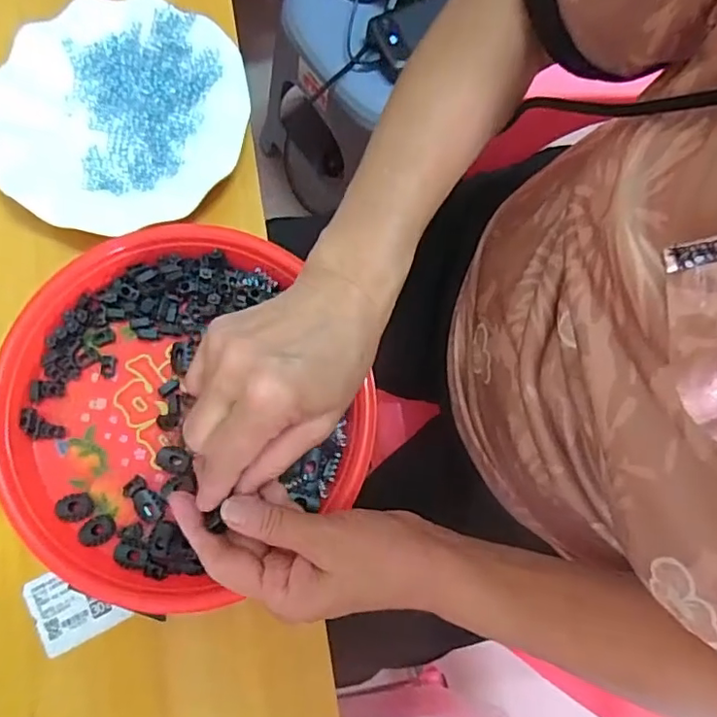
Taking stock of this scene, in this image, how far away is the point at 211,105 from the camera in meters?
0.409

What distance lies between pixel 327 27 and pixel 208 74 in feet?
1.133

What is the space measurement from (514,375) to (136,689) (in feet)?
0.985

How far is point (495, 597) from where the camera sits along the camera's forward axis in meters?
0.287

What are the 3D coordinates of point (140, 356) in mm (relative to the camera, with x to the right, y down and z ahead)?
(-150, -1, 374)

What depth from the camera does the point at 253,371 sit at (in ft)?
0.809

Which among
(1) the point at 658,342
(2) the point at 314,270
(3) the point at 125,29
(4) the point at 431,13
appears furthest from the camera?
(4) the point at 431,13

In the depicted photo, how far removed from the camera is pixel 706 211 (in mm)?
226

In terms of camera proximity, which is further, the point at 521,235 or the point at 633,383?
the point at 521,235

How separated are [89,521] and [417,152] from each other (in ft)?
0.982

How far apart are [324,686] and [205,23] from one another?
1.521 ft

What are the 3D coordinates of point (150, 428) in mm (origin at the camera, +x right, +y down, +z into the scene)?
(-140, 47, 363)

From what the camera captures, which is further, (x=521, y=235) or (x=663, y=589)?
(x=521, y=235)

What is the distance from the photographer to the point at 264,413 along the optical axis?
24.4 centimetres

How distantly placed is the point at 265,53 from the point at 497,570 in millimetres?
1073

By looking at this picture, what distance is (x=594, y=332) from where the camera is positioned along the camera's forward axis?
0.287 m

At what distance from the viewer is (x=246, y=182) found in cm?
42.0

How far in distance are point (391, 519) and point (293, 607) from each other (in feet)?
0.216

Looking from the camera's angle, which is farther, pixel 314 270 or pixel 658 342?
pixel 314 270

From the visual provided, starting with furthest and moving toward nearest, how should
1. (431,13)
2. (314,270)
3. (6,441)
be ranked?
1. (431,13)
2. (6,441)
3. (314,270)

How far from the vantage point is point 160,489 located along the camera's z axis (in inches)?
13.88

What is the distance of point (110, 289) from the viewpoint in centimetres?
37.3

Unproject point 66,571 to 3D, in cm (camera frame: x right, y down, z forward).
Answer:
(-17.6, 12.8, 31.9)
